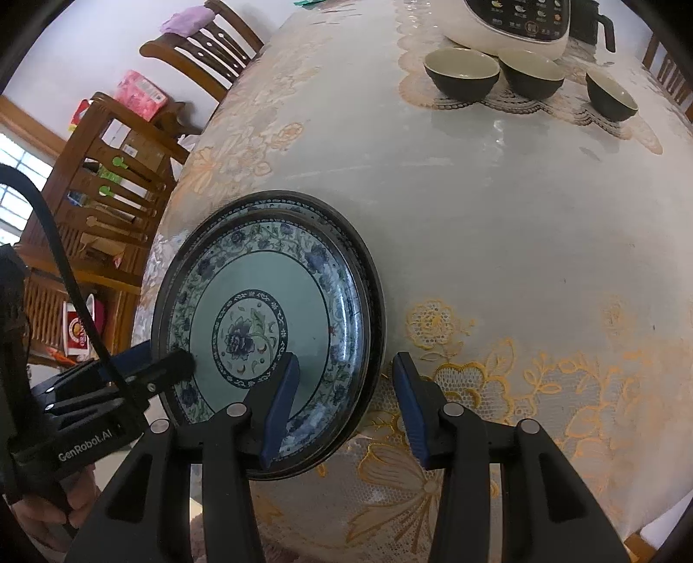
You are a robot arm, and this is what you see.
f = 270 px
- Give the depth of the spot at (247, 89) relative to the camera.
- The spot at (247, 89) sits 0.269 metres from the camera.
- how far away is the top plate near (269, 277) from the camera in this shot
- The z-distance from the camera to the top plate near (269, 277) is 0.150 metres.
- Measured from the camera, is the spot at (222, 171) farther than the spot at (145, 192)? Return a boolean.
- false
